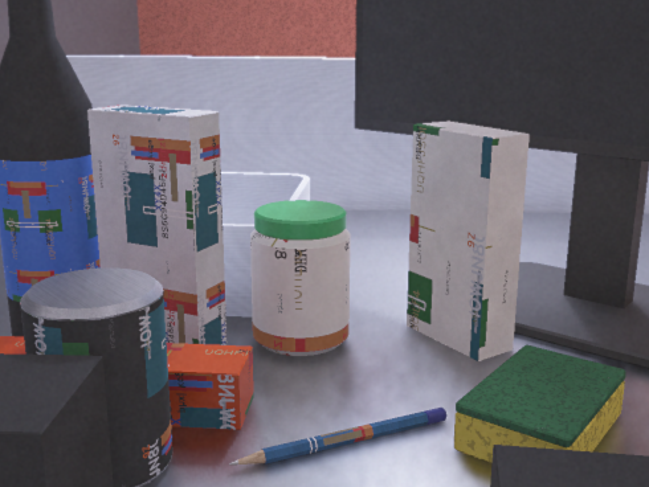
Tell me the distance from the camera to the can at (127, 351). Use millimeters. Roughly is fine. Digits only.
=> 397
Hey, which is nearer the camera, the sponge at (539, 404) or the box at (465, 236)?
=> sponge
What's the camera's distance to pixel (539, 336)? Use millimeters. Roughly is fine. Digits only.
=> 619
